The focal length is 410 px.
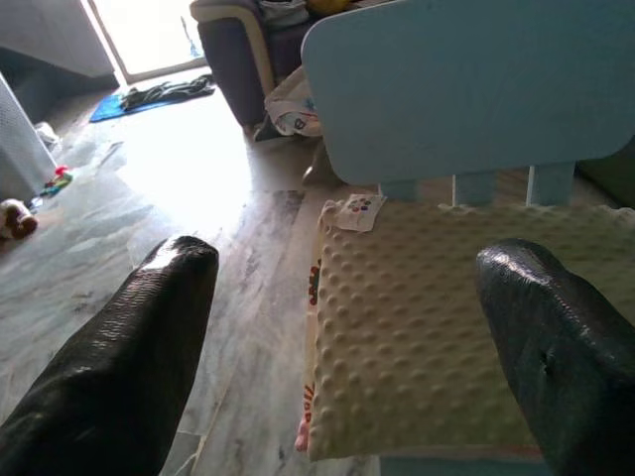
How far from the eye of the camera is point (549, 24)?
1.321 ft

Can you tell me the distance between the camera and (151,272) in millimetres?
80

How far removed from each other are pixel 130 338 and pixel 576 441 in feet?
0.236

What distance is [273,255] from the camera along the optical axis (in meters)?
1.126

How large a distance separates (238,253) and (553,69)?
0.899 metres

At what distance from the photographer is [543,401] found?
72 mm

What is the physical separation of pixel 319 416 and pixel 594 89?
17.26 inches

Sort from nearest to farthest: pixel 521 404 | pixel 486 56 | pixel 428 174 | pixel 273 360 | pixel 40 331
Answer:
pixel 521 404 < pixel 486 56 < pixel 428 174 < pixel 273 360 < pixel 40 331

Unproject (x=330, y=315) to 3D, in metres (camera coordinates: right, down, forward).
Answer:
(0.011, 0.081, 0.410)

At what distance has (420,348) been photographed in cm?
36.7

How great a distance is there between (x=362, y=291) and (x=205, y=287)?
1.093 feet

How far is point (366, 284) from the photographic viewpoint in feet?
1.380

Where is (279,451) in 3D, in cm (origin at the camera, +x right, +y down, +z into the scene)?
(-7.4, 39.5, 73.8)

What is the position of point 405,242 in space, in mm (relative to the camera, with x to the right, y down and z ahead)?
(95, 7, 450)

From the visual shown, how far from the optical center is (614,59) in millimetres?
416

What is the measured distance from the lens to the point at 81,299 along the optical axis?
1115mm

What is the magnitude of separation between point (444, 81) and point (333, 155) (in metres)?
0.145

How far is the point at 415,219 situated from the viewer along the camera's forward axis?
1.552 feet

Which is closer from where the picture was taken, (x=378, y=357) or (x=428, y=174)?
(x=378, y=357)

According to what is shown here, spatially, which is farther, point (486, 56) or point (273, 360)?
point (273, 360)

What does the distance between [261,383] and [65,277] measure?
752mm

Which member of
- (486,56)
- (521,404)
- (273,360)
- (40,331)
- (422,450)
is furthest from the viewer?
(40,331)
